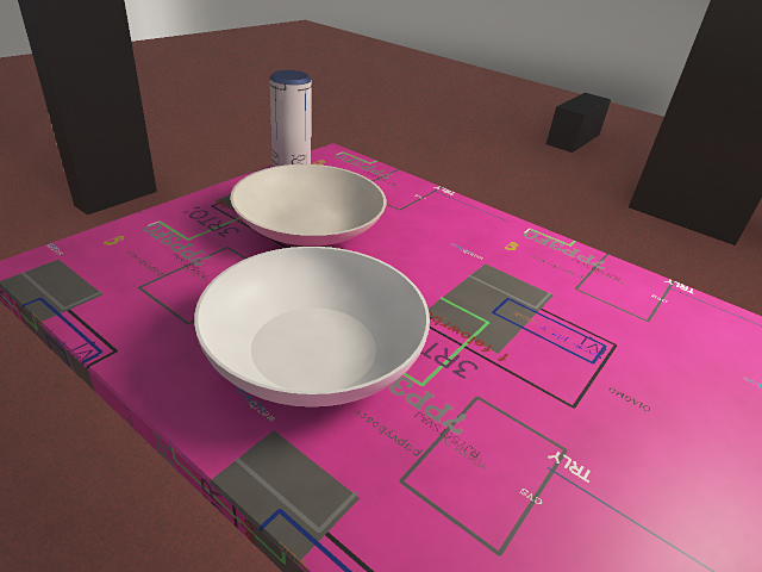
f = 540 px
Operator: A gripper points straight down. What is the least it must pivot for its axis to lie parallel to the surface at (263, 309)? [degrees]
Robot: 60
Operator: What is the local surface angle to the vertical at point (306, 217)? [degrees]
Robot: 90
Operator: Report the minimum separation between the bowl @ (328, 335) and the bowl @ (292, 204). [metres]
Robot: 0.04
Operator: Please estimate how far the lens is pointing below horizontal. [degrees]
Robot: 36
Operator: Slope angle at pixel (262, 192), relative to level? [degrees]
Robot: 43
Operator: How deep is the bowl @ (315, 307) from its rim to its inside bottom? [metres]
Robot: 0.04
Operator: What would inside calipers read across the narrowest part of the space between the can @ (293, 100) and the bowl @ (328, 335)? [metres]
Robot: 0.25
